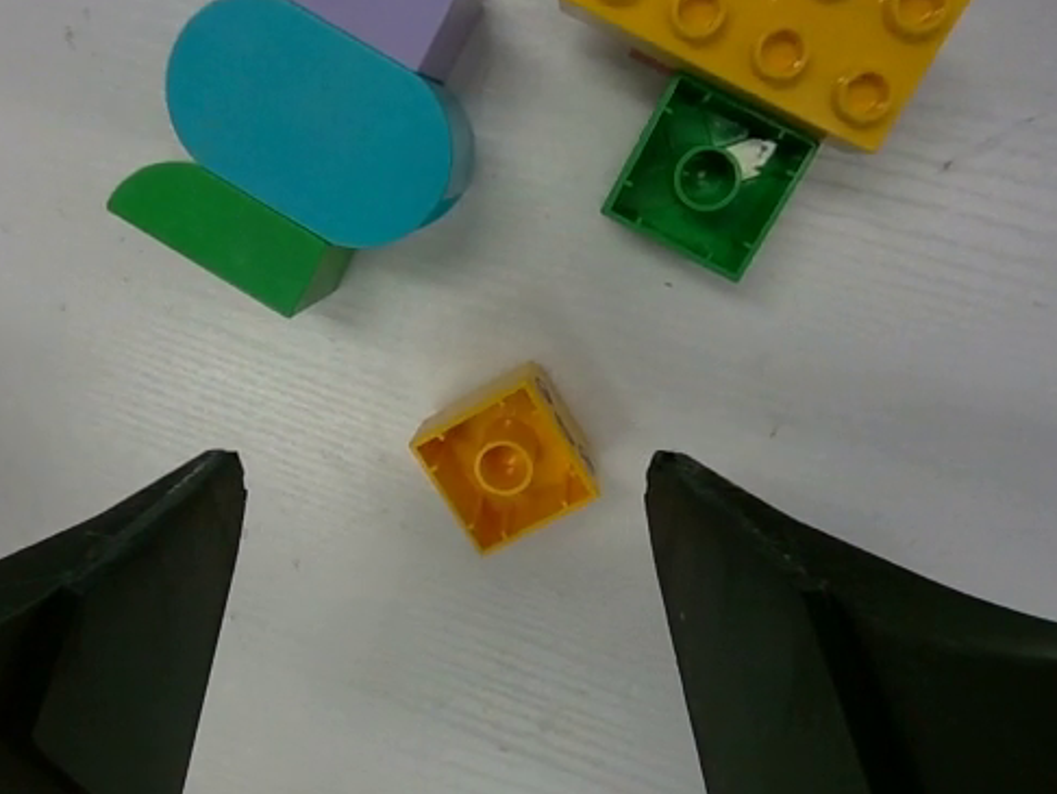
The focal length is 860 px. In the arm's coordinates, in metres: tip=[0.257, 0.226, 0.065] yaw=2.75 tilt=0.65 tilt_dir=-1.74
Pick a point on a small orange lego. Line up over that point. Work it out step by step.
Small orange lego: pixel (503, 453)
Where the gripper would land: (478, 398)
Error right in the image: about 0.006 m
Error up in the image: about -0.014 m
Image right, in the arm's axes = (cos(yaw), sin(yaw)) = (cos(2.75), sin(2.75)) = (-0.924, 0.382)
Image up, in the arm's axes = (-sin(yaw), cos(yaw)) = (-0.382, -0.924)
Move = error right * image right + error up * image up = 0.006 * (-0.924, 0.382) + (-0.014) * (-0.382, -0.924) = (0.000, 0.015) m
Target = tip + move = (0.257, 0.226) + (0.000, 0.015) = (0.257, 0.241) m
Length of the move = sqrt(0.000^2 + 0.015^2) = 0.015 m
Already lined up (within 0.02 m)? 0.015 < 0.02, so yes
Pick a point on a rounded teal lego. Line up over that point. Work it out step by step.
Rounded teal lego: pixel (353, 146)
Where the gripper would land: (478, 398)
Error right in the image: about -0.023 m
Error up in the image: about 0.055 m
Image right, in the arm's axes = (cos(yaw), sin(yaw)) = (cos(2.75), sin(2.75)) = (-0.924, 0.382)
Image up, in the arm's axes = (-sin(yaw), cos(yaw)) = (-0.382, -0.924)
Move = error right * image right + error up * image up = -0.023 * (-0.924, 0.382) + 0.055 * (-0.382, -0.924) = (0.000, -0.060) m
Target = tip + move = (0.257, 0.226) + (0.000, -0.060) = (0.257, 0.166) m
Length of the move = sqrt(0.000^2 + (-0.060)^2) = 0.060 m
Already lined up (within 0.02 m)? 0.060 >= 0.02, so no
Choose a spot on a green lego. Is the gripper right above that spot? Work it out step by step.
Green lego: pixel (199, 214)
Where the gripper would land: (478, 398)
Error right in the image: about -0.057 m
Error up in the image: about 0.041 m
Image right, in the arm's axes = (cos(yaw), sin(yaw)) = (cos(2.75), sin(2.75)) = (-0.924, 0.382)
Image up, in the arm's axes = (-sin(yaw), cos(yaw)) = (-0.382, -0.924)
Move = error right * image right + error up * image up = -0.057 * (-0.924, 0.382) + 0.041 * (-0.382, -0.924) = (0.037, -0.060) m
Target = tip + move = (0.257, 0.226) + (0.037, -0.060) = (0.294, 0.166) m
Length of the move = sqrt(0.037^2 + (-0.060)^2) = 0.070 m
Lined up (within 0.02 m)? 0.070 >= 0.02, so no
